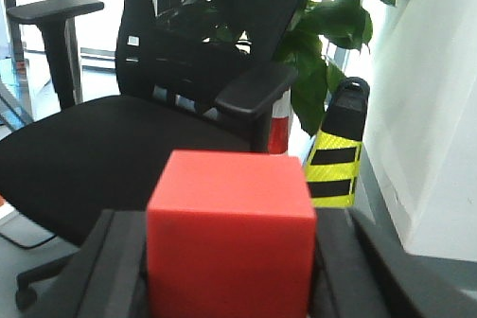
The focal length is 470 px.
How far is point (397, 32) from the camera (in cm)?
153.0
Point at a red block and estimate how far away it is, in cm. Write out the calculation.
Location: (231, 218)
Opposite edges: (146, 246), (312, 255)
Apparent size = √((312 - 146)² + (255 - 246)²) = 166 px
Real size ≈ 3.0 cm
Depth = focal length × real size / apparent size = 470 × 3.0 / 166 = 8.5 cm
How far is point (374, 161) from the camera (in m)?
1.631
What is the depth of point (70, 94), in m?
1.185
